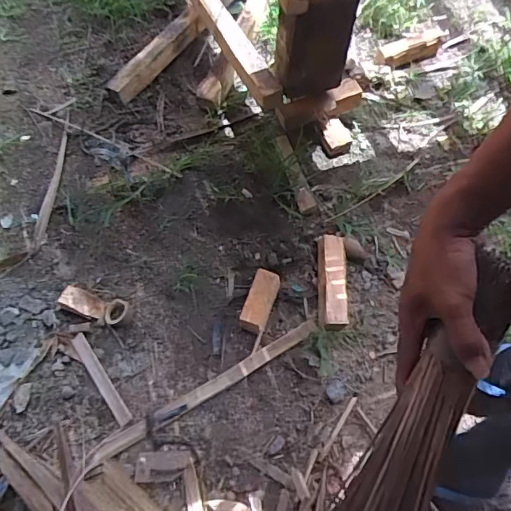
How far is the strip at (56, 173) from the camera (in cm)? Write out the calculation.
Endpoints: (69, 114), (33, 250)
Physical size: about 30.7 cm
Size in pixels = sqrt((69 - 33)^2 + (250 - 114)^2) = 141 px
Focal length: about 470 px
Distance = focal length * physical size / size in pixels = 470 * 30.7 / 141 = 102.3 cm
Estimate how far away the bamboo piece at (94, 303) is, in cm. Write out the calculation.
Endpoints: (58, 298), (129, 318)
Physical size: about 13.7 cm
Size in pixels = sqrt((129 - 58)^2 + (318 - 298)^2) = 74 px
Distance = focal length * physical size / size in pixels = 470 * 13.7 / 74 = 87.0 cm
